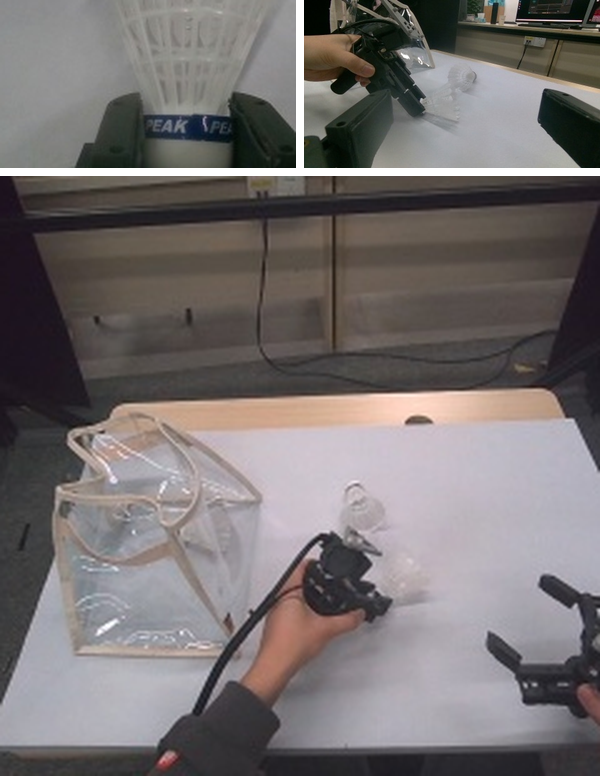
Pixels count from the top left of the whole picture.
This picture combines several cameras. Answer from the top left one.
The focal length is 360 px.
How far away from the viewer does the white shuttlecock located at (190,27) sit? 7.7 cm
Which sits further from the lens, the point at (14,120) or the point at (286,164)? the point at (14,120)
how far away is the point at (253,145) from the camera in this shot 7.4 cm
Along the viewing direction, how far away is the point at (64,125)? 11.1 cm
Give me the depth of the point at (2,130). 10.7 cm
Checking: how far is the point at (286,164) from the white shuttlecock located at (190,27)? 3.4 cm
How far away does the point at (39,92) sit from the point where this was shot? 11.4 cm
